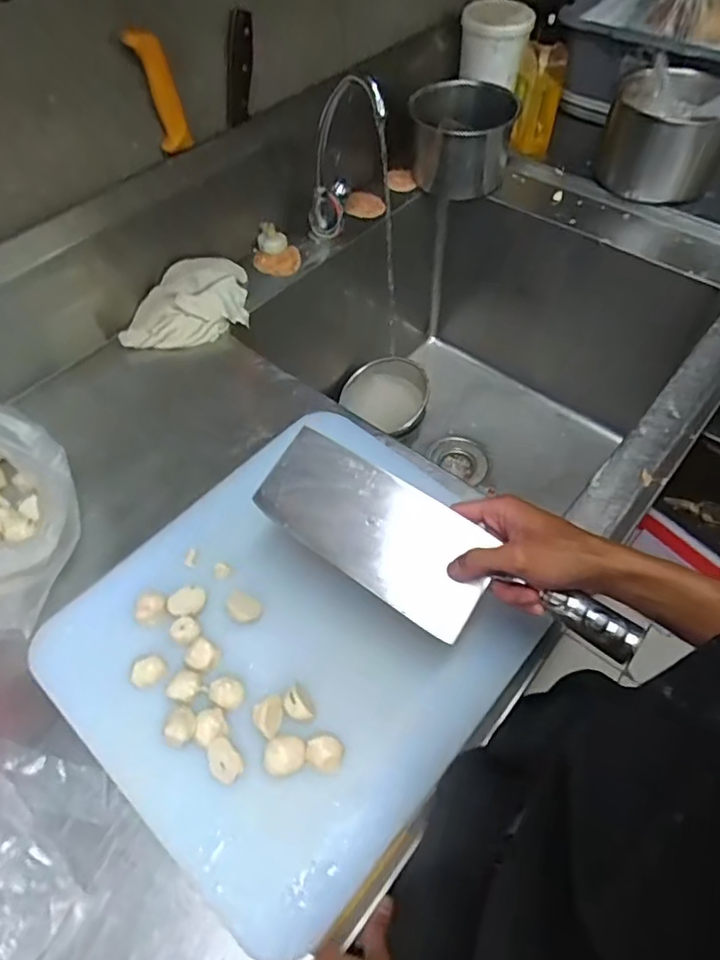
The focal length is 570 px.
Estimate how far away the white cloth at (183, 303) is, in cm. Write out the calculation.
Opposite edges: (128, 324), (249, 324)
Real size ≈ 16.4 cm
Size in pixels = 249 - 128 = 121 px
Depth = focal length × real size / size in pixels = 570 × 16.4 / 121 = 77.3 cm
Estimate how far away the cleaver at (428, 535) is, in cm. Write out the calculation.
Opposite edges: (283, 452), (623, 665)
Real size ≈ 32.9 cm
Size in pixels = √((623 - 283)² + (665 - 452)²) = 401 px
Depth = focal length × real size / size in pixels = 570 × 32.9 / 401 = 46.8 cm
